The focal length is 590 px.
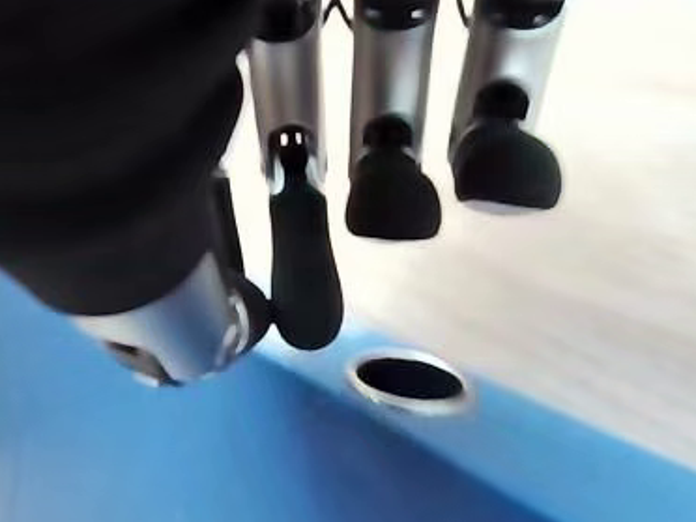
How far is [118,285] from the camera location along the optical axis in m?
0.070

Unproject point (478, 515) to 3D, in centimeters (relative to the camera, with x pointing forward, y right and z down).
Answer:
(11.3, 2.4, 4.8)

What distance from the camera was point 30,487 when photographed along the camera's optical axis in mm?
222

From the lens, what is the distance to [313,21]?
0.462 ft

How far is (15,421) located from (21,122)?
22.5cm

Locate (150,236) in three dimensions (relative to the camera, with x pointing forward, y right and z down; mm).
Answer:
(66, -23, -3)

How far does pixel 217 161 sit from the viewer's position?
6.9cm

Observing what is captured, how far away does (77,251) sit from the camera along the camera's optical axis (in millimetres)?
62

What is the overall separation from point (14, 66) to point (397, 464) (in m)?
0.101

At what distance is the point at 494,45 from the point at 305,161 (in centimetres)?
4.7

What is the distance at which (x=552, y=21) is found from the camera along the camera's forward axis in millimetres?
131

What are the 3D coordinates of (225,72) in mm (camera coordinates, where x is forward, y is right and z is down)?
(61, -13, -19)

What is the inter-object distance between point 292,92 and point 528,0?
5.2cm

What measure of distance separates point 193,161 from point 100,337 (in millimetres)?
37

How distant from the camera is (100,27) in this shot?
0.160ft

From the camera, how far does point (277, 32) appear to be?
0.452 feet

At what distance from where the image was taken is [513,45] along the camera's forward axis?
0.132m
